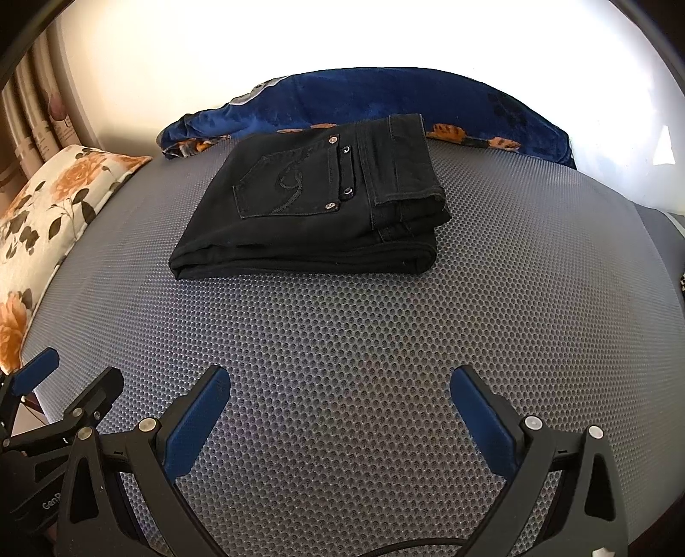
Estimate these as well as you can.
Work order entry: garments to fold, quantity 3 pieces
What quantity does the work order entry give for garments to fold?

The entry gives a quantity of 3 pieces.

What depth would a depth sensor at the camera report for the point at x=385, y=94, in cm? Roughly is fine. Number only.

31

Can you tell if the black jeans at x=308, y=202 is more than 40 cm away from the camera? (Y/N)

N

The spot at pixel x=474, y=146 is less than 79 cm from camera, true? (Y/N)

Y

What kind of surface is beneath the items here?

They are on a grey surface with a fine, dimpled texture.

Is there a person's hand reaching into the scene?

No, there is no person's hand in view.

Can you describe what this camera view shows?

A folded pair of black jeans lies on a grey, textured surface, with a dark blue fabric item with orange patterning behind it. A floral cushion is at the left, near a curtain. Black gripper fingers with blue pads show along the bottom of the view.

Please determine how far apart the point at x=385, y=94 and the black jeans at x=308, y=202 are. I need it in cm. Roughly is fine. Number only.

24

